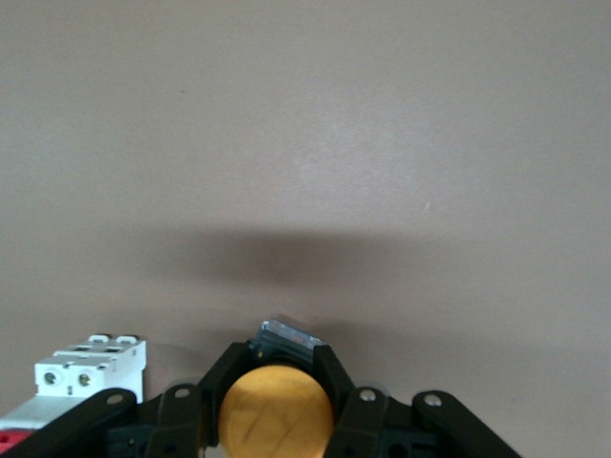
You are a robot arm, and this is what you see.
Question: depth of the yellow button located at <275, 410>
[A] 6 cm
[B] 25 cm
[C] 52 cm
[D] 12 cm
Answer: D

Question: Would you say the surface at <476, 215> lies more than 10 cm from where the camera is?
[A] No
[B] Yes
Answer: B

Question: From this vantage point, how far off is the surface at <32, 112>?
[A] 31 cm
[B] 22 cm
[C] 46 cm
[D] 15 cm
Answer: B

